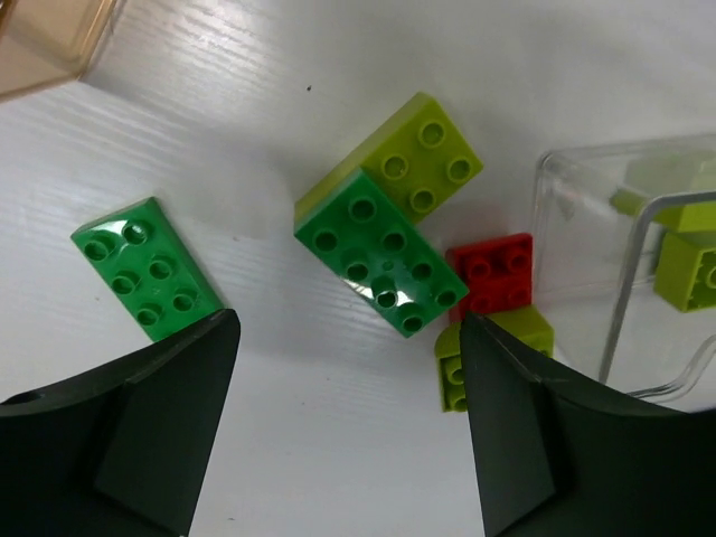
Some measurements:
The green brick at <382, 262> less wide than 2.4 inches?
yes

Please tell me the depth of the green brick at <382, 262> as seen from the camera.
about 0.155 metres

